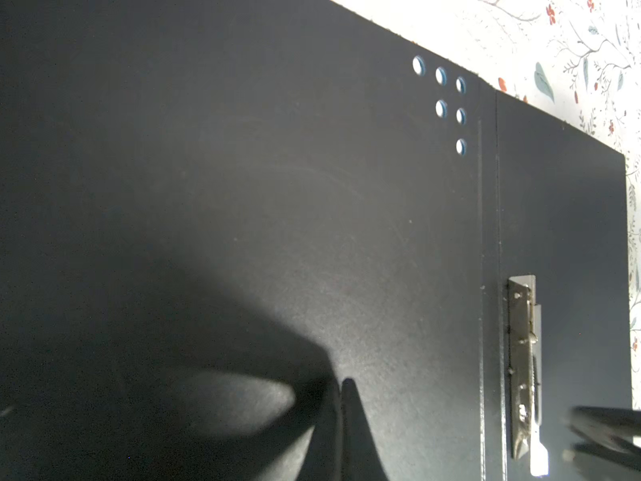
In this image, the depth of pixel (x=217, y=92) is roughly 0.08 m.
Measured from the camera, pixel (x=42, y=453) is 0.07 m away.
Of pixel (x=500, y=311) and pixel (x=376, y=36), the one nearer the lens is pixel (x=376, y=36).
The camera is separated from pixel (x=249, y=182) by 0.09 m.
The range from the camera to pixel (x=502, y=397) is 0.15 m.
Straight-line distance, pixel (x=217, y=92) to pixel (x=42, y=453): 0.09 m.
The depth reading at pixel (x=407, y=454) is 0.11 m.
